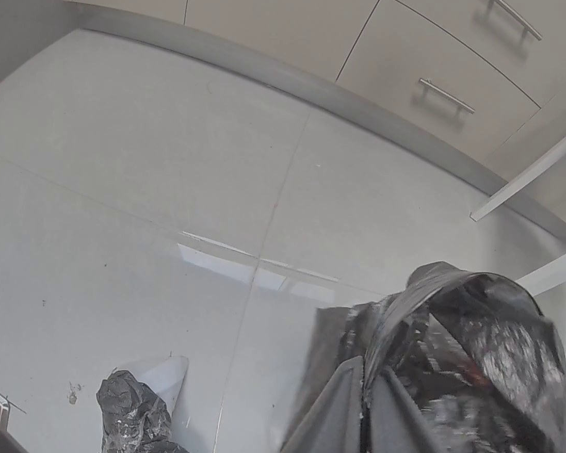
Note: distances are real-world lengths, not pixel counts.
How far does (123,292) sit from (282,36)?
1.784ft

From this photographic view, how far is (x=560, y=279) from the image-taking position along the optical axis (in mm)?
225

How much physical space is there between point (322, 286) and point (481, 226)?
0.55 m

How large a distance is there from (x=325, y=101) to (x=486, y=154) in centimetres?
46.0

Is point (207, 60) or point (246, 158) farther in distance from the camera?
point (207, 60)

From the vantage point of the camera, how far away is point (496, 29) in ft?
1.07

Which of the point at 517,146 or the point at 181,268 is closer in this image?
the point at 181,268

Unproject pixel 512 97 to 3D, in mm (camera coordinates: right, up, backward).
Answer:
(494, 303, -412)

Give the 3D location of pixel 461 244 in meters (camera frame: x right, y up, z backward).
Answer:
(0.433, -0.045, -0.557)

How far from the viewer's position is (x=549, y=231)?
2.376 ft

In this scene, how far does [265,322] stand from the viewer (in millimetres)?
377

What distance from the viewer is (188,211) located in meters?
0.44

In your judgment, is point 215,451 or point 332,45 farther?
point 332,45

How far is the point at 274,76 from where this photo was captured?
24.95 inches

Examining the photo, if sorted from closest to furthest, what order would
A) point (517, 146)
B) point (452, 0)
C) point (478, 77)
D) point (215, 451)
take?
1. point (215, 451)
2. point (452, 0)
3. point (478, 77)
4. point (517, 146)

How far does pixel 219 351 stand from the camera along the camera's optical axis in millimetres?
344

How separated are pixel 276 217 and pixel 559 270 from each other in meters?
0.45

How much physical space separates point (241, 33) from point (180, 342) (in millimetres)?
588

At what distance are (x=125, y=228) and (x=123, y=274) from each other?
0.07 meters

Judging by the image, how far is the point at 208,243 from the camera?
16.44 inches

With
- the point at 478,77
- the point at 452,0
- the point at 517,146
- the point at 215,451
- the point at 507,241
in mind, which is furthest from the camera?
the point at 507,241

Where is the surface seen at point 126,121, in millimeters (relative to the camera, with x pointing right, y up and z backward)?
(-319, 200, -494)

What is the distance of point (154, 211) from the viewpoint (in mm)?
421
